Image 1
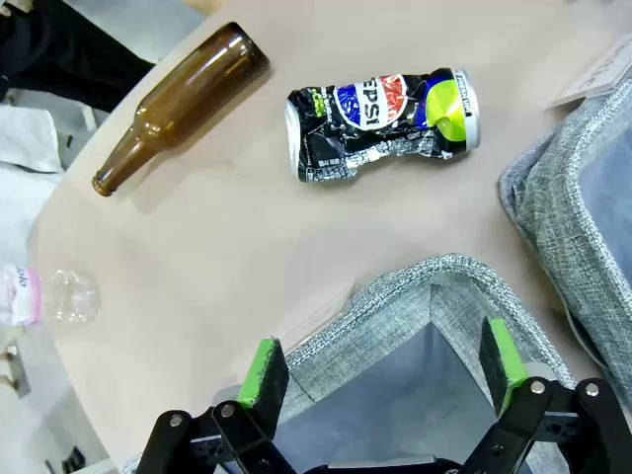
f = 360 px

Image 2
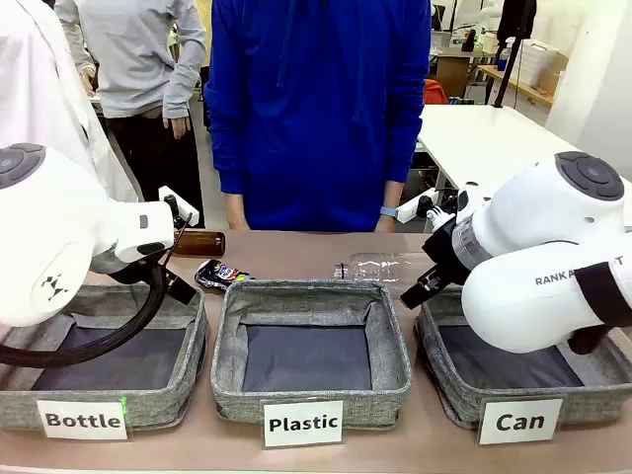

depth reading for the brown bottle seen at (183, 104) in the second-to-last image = 25.8cm.
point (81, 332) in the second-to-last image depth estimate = 32.6cm.
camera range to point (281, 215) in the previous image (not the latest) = 26.8cm.
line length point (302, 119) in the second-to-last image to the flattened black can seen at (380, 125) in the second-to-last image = 5.0cm.
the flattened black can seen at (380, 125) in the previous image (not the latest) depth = 21.3cm.
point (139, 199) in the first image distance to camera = 31.2cm.
